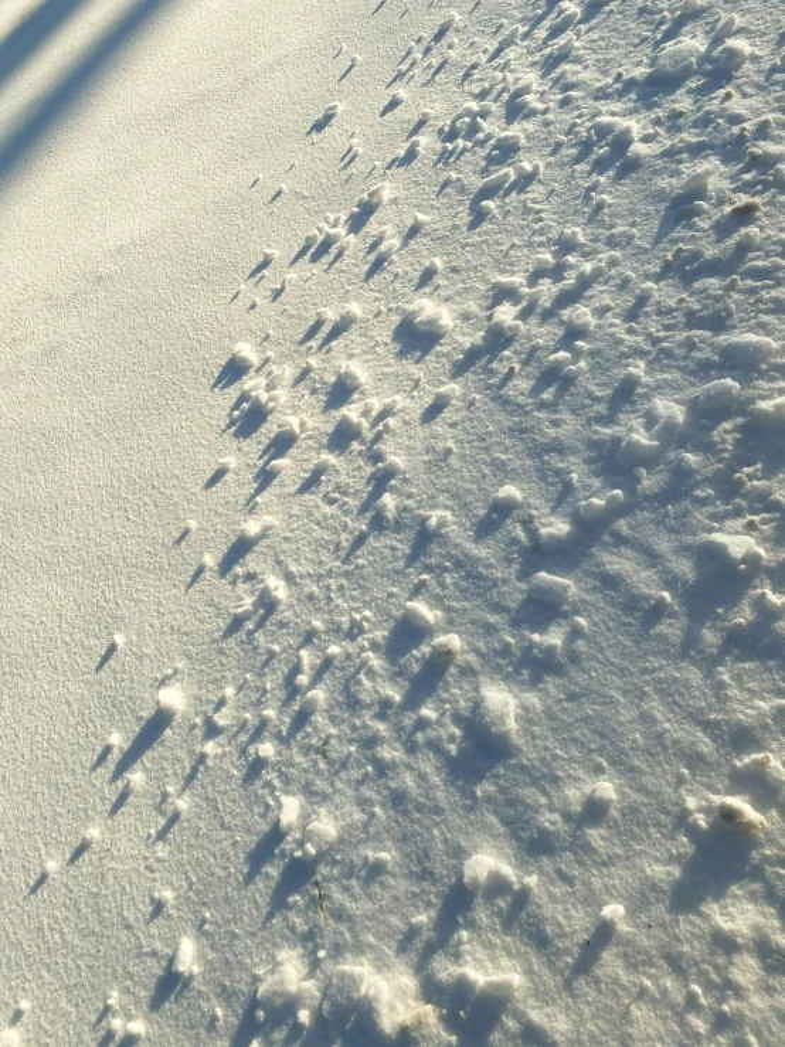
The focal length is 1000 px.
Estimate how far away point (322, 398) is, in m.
1.463
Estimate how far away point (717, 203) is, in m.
1.368
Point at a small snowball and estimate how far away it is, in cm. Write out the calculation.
Position in the image: (496, 716)
Edge pixels: (492, 687), (500, 745)
Apparent span = √((500 − 492)² + (745 − 687)²) = 59 px
Physical span ≈ 6.5 cm
Distance = focal length × physical span ÷ apparent span = 1000 × 6.5 ÷ 59 = 110.2 cm
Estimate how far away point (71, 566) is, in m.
1.443
